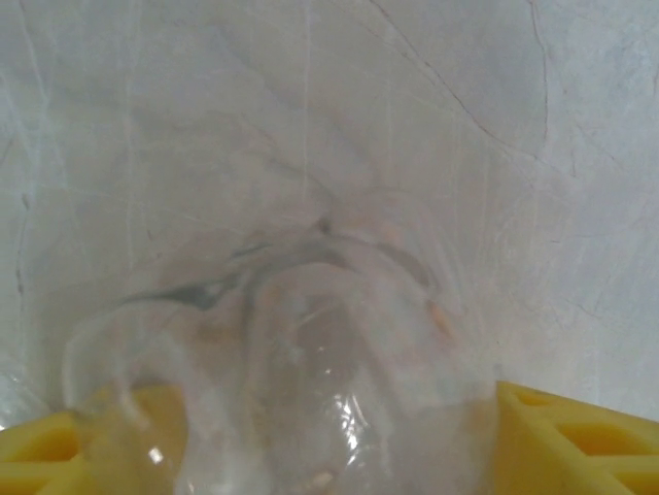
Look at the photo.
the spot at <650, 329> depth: 15.7 cm
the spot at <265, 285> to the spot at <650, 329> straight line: 15.9 cm
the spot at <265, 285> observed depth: 8.9 cm
